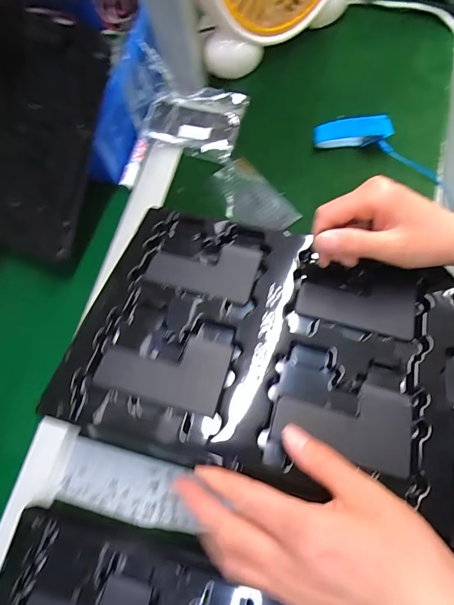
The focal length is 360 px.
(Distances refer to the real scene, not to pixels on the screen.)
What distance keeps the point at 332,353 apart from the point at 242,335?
0.07 metres

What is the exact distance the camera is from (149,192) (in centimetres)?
42.1

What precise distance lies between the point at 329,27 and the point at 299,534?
583 millimetres

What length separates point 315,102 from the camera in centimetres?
50.2

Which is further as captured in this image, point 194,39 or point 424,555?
point 194,39

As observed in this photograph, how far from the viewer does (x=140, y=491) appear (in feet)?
1.05

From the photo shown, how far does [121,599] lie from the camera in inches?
11.02

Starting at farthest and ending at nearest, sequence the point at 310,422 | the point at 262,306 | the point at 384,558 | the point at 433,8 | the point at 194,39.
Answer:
1. the point at 433,8
2. the point at 194,39
3. the point at 262,306
4. the point at 310,422
5. the point at 384,558

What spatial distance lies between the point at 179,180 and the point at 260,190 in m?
0.10

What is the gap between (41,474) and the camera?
33.0 centimetres

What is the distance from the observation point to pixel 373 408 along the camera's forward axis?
264 millimetres

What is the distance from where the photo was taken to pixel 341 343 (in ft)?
0.92

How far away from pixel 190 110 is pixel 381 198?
28.4 centimetres

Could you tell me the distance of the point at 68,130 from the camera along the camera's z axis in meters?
0.34

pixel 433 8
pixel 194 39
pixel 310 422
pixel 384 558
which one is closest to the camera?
pixel 384 558

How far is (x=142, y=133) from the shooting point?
16.86 inches

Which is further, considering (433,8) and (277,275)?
(433,8)

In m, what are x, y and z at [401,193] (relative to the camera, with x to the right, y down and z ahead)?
(0.128, -0.080, 0.264)

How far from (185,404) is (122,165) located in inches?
11.54

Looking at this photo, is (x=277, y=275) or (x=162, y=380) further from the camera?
(x=277, y=275)

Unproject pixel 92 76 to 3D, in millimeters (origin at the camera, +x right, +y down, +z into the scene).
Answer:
(-121, -204, 323)

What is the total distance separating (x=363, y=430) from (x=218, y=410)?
10.5cm

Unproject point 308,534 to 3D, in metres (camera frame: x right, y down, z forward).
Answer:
(0.043, 0.124, 0.192)
